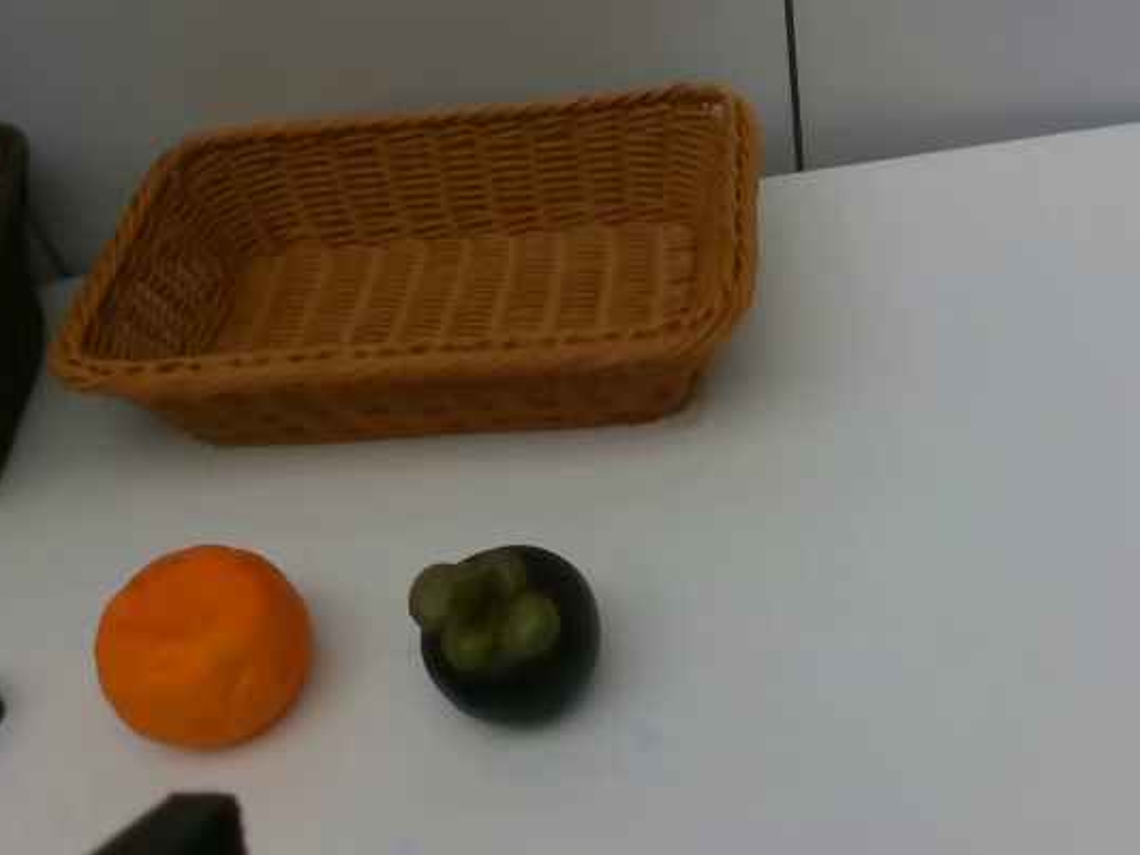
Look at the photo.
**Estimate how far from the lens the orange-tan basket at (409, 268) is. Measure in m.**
0.667 m.

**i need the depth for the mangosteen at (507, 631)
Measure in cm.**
That's 42.1 cm.

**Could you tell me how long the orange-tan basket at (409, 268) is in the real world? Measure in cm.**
29.2 cm end to end.

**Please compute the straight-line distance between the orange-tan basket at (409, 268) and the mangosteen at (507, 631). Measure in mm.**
Somewhere around 307 mm.

